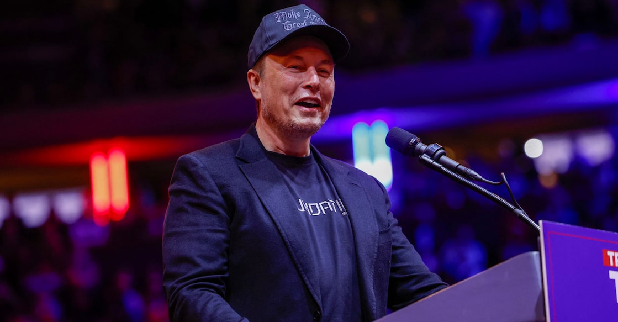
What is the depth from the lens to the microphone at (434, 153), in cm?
587.6
